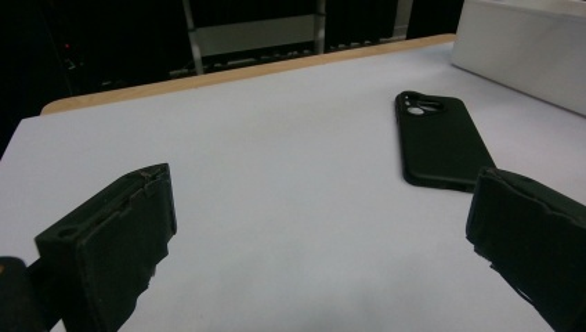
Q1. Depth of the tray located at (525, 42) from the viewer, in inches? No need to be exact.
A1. Roughly 14 in.

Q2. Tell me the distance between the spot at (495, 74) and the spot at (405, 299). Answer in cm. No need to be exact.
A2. That's roughly 37 cm.

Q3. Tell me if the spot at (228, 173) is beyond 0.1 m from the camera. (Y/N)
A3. Y.

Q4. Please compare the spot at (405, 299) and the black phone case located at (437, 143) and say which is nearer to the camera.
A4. The spot at (405, 299) is closer.

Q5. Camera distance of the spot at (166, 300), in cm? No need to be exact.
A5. Estimated at 17 cm.

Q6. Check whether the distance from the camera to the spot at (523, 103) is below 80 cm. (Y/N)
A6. Y.

